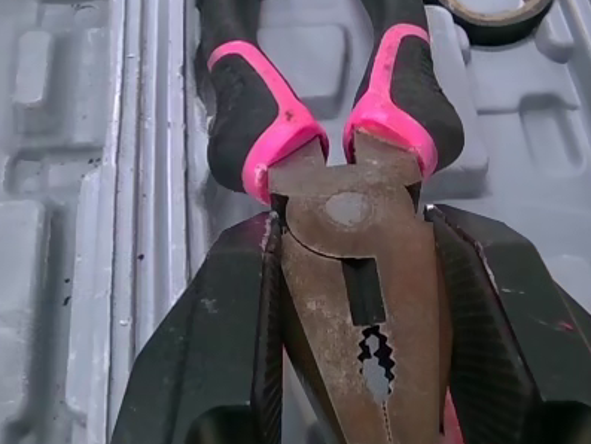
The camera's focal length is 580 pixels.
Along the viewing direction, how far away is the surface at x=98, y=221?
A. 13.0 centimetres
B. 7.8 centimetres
A.

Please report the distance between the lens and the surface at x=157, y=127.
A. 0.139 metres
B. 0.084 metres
A.

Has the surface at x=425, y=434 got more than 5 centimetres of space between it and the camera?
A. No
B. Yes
B.

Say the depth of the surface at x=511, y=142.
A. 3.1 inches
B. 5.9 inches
B.

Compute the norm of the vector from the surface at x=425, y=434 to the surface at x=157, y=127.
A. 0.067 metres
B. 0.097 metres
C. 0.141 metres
B.

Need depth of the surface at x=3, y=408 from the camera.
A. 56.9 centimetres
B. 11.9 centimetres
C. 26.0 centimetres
B.

